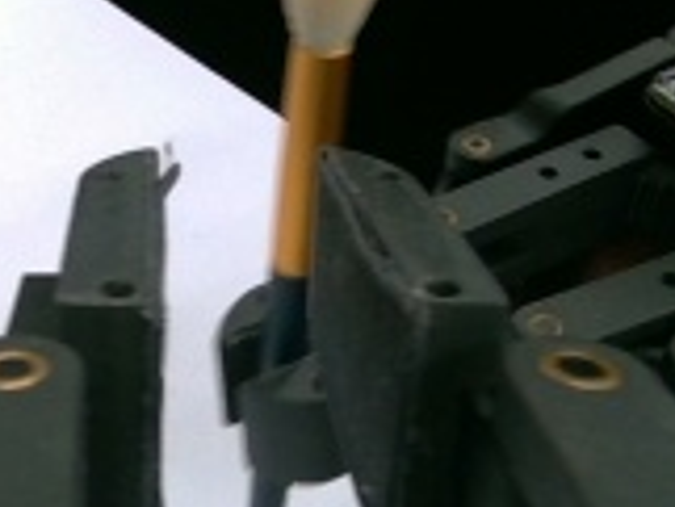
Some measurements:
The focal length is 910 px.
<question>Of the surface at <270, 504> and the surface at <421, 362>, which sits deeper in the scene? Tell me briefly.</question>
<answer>My answer is the surface at <270, 504>.</answer>
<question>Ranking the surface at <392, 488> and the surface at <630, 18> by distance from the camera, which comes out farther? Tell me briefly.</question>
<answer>I'd go with the surface at <630, 18>.</answer>
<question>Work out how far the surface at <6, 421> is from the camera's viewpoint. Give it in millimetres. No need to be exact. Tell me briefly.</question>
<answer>61 millimeters from the camera.</answer>
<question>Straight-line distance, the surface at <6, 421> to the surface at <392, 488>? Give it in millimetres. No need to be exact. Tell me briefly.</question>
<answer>It comes to 36 millimeters.</answer>
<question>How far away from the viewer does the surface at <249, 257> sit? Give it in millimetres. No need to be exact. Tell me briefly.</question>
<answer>Depth: 388 millimeters.</answer>
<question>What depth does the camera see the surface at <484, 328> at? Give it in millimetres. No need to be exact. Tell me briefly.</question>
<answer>78 millimeters or so.</answer>
